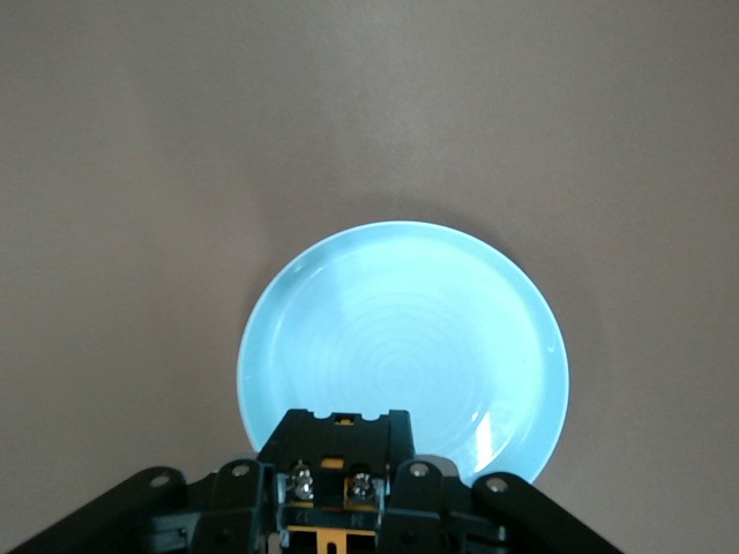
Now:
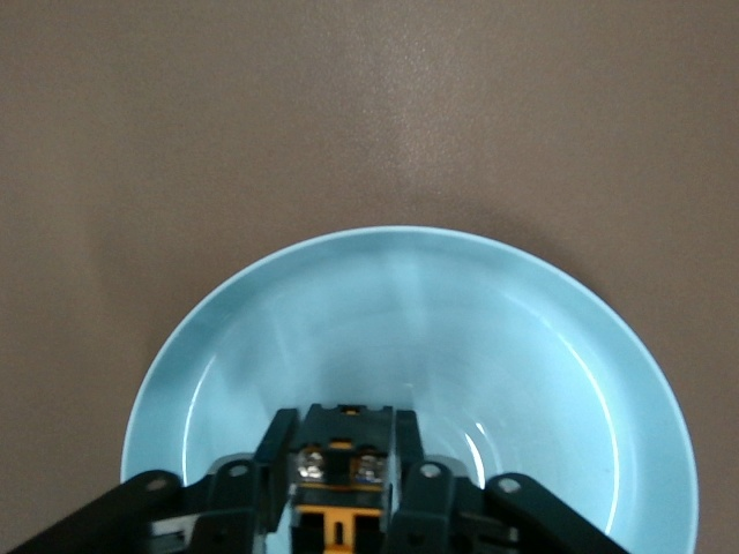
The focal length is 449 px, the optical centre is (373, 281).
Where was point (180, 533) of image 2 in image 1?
on the gripper
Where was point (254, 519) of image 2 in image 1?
on the gripper
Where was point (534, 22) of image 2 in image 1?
[459, 101]
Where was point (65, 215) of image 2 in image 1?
[191, 227]
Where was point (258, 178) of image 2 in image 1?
[305, 199]
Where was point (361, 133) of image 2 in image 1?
[365, 169]
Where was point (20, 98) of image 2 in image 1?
[164, 161]
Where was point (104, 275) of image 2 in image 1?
[215, 262]
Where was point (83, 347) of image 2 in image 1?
[203, 307]
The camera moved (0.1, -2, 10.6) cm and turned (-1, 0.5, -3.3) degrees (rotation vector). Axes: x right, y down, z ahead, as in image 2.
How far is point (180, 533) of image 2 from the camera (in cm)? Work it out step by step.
In image 1: it moves with the camera, so can't triangulate
Depth by eye ≈ 10.5 cm
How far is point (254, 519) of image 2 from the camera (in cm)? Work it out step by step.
In image 1: it moves with the camera, so can't triangulate
Depth by eye ≈ 9.3 cm
